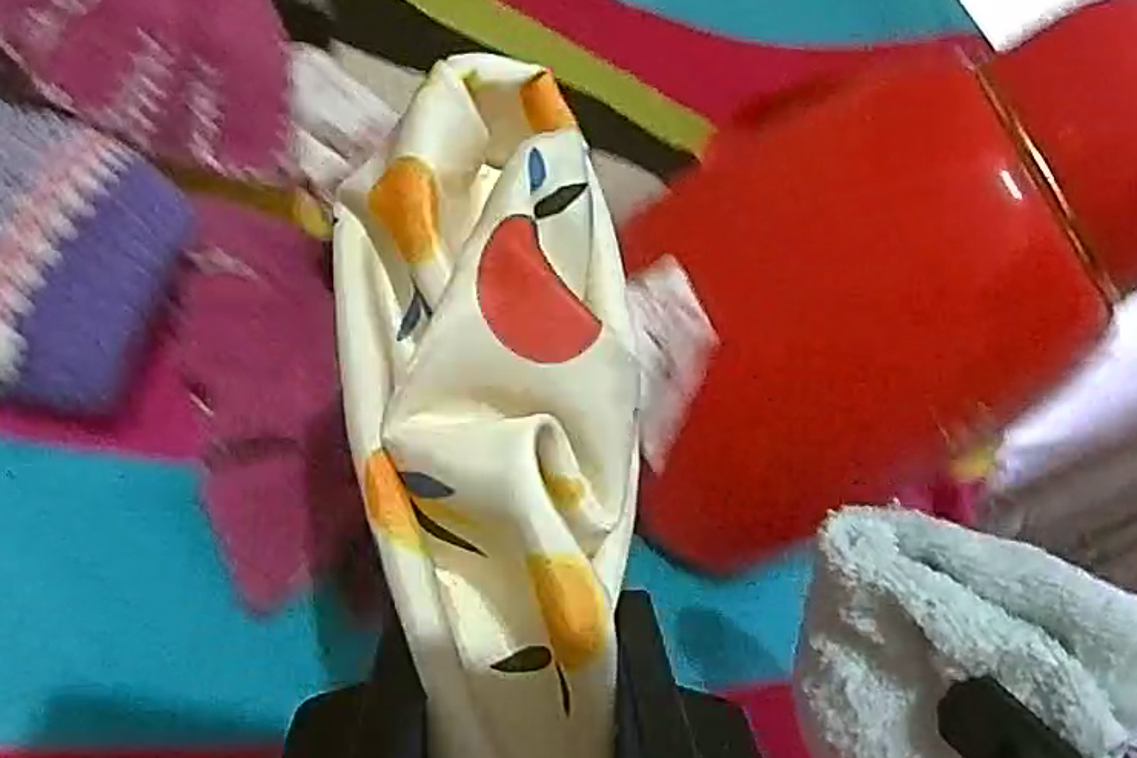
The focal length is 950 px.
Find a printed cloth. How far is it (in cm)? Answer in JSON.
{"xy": [501, 382], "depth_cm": 11.4}
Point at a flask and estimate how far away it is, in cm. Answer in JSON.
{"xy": [916, 274], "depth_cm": 23.7}
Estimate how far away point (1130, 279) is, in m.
0.23
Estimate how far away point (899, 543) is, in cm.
20.5
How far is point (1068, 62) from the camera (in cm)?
21.9
